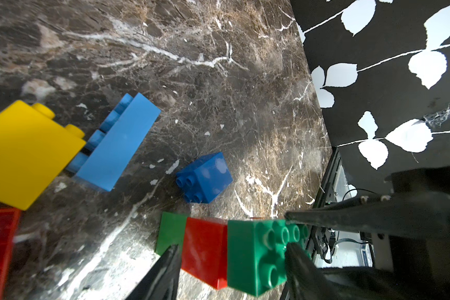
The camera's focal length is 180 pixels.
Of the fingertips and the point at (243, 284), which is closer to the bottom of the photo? The point at (243, 284) is nearer the bottom of the photo than the fingertips.
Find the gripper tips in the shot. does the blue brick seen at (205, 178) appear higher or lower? In the shot, the blue brick seen at (205, 178) appears higher than the gripper tips.
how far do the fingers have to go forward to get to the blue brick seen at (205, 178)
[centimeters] About 6.8 cm, forward only.
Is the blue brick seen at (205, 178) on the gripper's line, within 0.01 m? Nope.
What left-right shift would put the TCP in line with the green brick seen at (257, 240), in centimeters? Just about 1.4 cm right.
